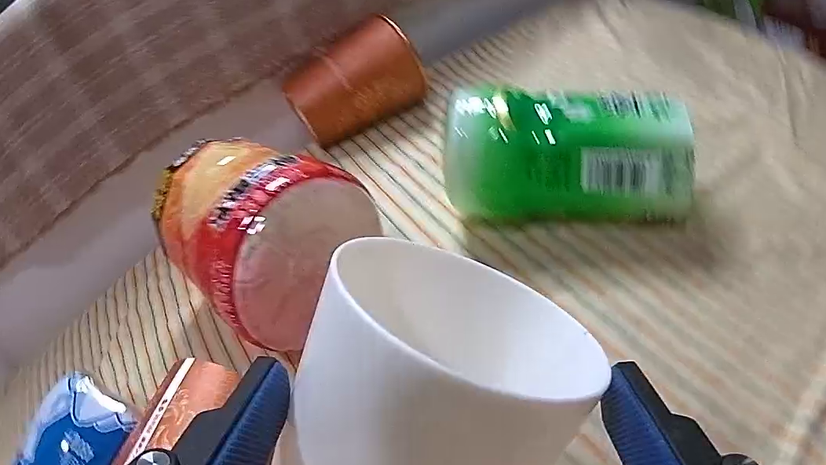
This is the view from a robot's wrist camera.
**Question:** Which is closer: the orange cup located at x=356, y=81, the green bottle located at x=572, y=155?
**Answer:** The green bottle, by the look of it.

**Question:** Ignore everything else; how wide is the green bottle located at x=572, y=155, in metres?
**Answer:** About 0.061 metres.

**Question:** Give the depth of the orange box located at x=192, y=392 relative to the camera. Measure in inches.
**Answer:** Depth: 5.9 inches.

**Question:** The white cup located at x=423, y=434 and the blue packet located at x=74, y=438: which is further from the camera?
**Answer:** The blue packet is deeper.

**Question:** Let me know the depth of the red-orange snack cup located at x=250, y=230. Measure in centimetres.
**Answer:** That's 16.4 centimetres.

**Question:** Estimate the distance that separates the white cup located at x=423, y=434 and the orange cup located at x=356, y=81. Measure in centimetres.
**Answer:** Roughly 25.8 centimetres.

